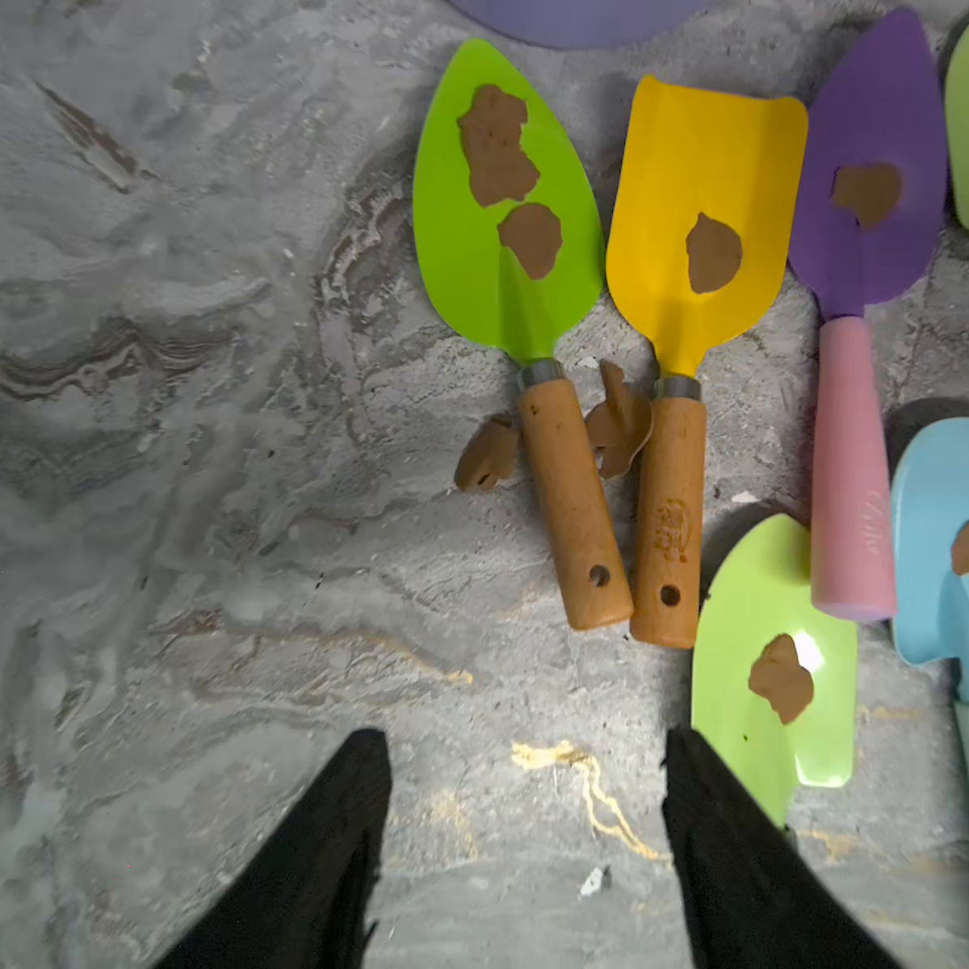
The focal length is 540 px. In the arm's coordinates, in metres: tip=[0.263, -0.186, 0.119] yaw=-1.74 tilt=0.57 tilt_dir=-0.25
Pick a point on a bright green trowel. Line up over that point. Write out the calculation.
Bright green trowel: at (507, 253)
Where the gripper would land: (518, 631)
Error right in the picture ≈ -0.004 m
Error up in the picture ≈ 0.136 m
Picture right, in the arm's axes = (cos(yaw), sin(yaw)) = (cos(-1.74), sin(-1.74)) = (-0.168, -0.986)
Picture up, in the arm's axes = (-sin(yaw), cos(yaw)) = (0.986, -0.168)
Move = error right × picture right + error up × picture up = -0.004 × (-0.168, -0.986) + 0.136 × (0.986, -0.168) = (0.135, -0.019) m
Target = tip + move = (0.263, -0.186) + (0.135, -0.019) = (0.398, -0.205) m
Length of the move = √(0.135² + (-0.019)²) = 0.136 m
Lined up before moving (within 0.02 m)? 0.136 ≥ 0.02, so no
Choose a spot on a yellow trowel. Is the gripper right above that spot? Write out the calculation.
Yellow trowel: at (699, 168)
Where the gripper would land: (518, 631)
Error right in the picture ≈ 0.069 m
Error up in the picture ≈ 0.164 m
Picture right, in the arm's axes = (cos(yaw), sin(yaw)) = (cos(-1.74), sin(-1.74)) = (-0.168, -0.986)
Picture up, in the arm's axes = (-sin(yaw), cos(yaw)) = (0.986, -0.168)
Move = error right × picture right + error up × picture up = 0.069 × (-0.168, -0.986) + 0.164 × (0.986, -0.168) = (0.150, -0.096) m
Target = tip + move = (0.263, -0.186) + (0.150, -0.096) = (0.413, -0.282) m
Length of the move = √(0.150² + (-0.096)²) = 0.178 m
Lined up (within 0.02 m)? 0.178 ≥ 0.02, so no
